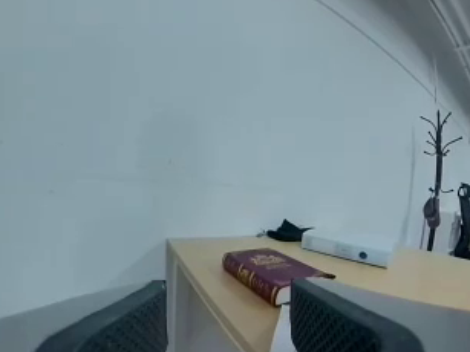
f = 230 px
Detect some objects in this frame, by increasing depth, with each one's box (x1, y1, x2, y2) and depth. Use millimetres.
dark red book: [222, 248, 334, 306]; 486 mm
white box: [302, 230, 392, 268]; 655 mm
black cloth item: [266, 219, 312, 242]; 1030 mm
black cloth item: [423, 196, 441, 230]; 1478 mm
black coat rack: [419, 112, 462, 251]; 1574 mm

